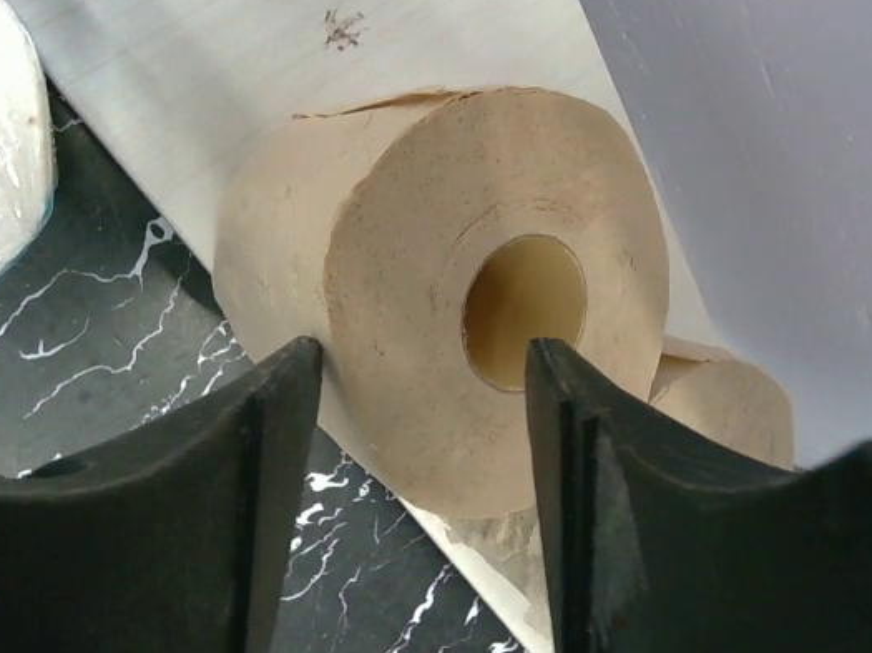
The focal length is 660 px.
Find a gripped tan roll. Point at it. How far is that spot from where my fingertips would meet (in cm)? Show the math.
Where the fingertips would meet: at (422, 350), depth: about 14.9 cm
Gripped tan roll: at (426, 233), depth: about 14.7 cm
Ahead = object depth - fingertip depth = 14.7 - 14.9 = -0.2 cm
Right of the fingertips: about 0.1 cm
Down from the fingertips: about -2.6 cm
Straight-line distance = sqrt(ahead^2 + right^2 + down^2) = sqrt((-0.2)^2 + 0.1^2 + (-2.6)^2) = 2.6 cm
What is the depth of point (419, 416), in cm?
15.4
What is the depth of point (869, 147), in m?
0.299
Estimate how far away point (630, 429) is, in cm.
9.0
